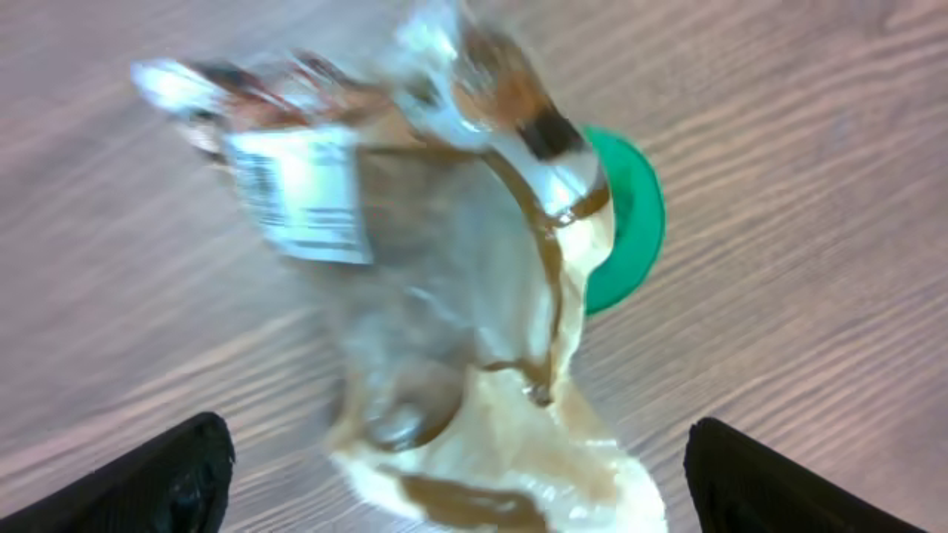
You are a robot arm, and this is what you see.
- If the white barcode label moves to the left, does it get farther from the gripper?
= yes
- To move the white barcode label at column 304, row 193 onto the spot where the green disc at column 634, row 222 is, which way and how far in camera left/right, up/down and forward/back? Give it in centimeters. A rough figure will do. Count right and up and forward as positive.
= [+11, -1, +2]
